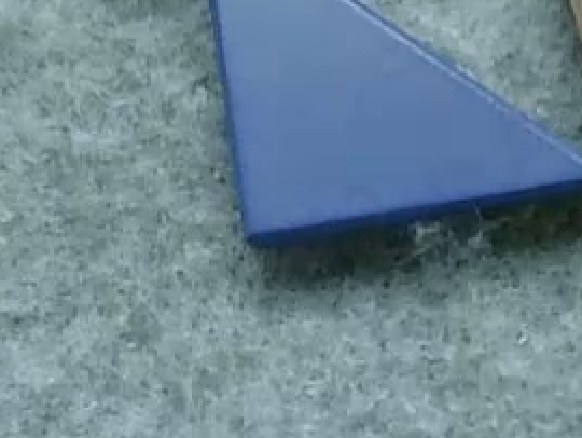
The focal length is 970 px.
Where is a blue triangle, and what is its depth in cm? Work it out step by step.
Location: (358, 130)
Endpoints: (262, 243), (405, 34)
Apparent span = sqrt((405 - 262)**2 + (243 - 34)**2) = 253 px
Real span ~ 3.3 cm
Depth = focal length * real span / apparent span = 970 * 3.3 / 253 = 12.7 cm
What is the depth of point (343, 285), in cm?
13.5
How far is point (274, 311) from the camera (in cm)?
13.6
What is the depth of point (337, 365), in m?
0.135
